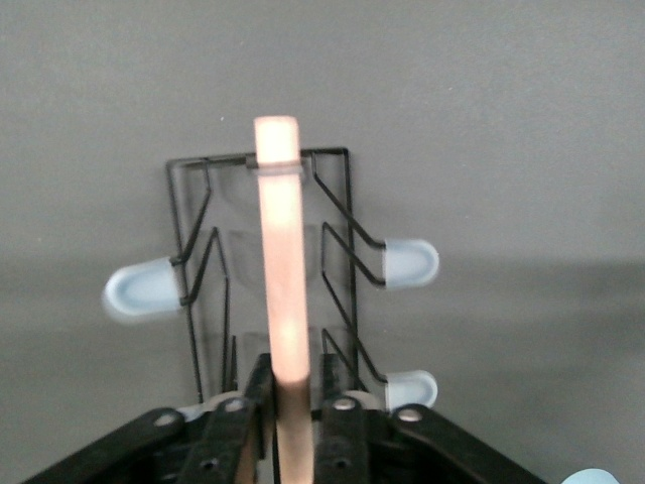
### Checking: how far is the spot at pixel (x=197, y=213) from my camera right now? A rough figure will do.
approx. 0.30 metres

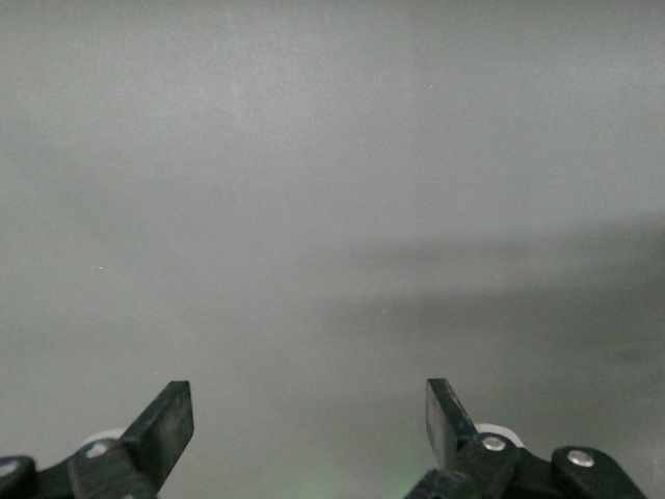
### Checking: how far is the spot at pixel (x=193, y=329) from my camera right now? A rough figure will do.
approx. 0.56 metres

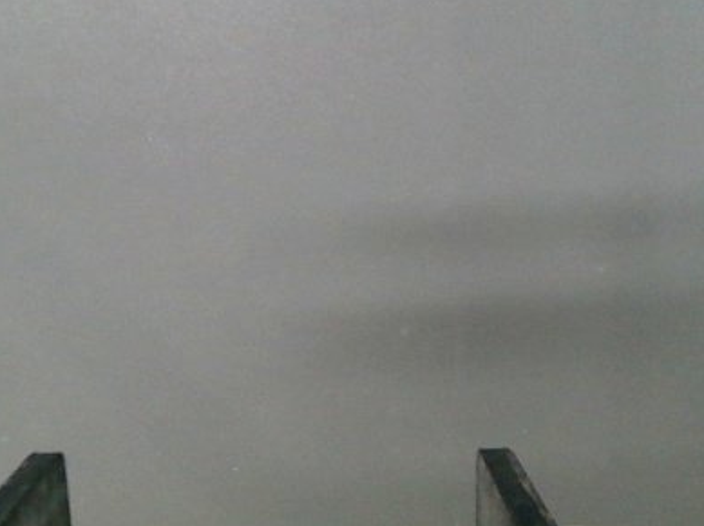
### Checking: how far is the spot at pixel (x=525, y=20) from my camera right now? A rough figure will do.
approx. 0.49 metres

